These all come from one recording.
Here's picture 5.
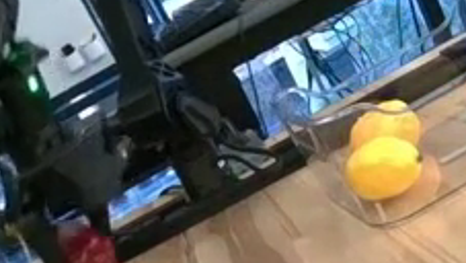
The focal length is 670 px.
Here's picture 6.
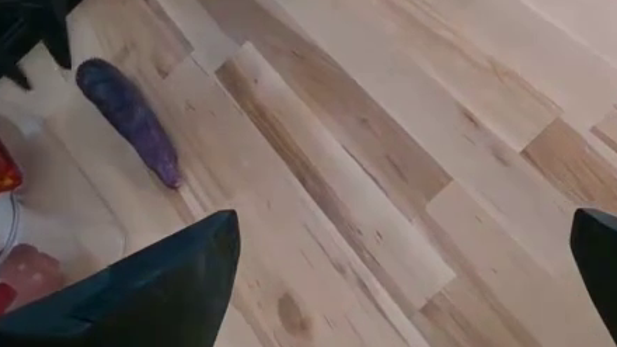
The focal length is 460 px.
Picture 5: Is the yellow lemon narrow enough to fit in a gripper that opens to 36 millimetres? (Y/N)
N
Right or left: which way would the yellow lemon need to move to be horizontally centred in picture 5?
left
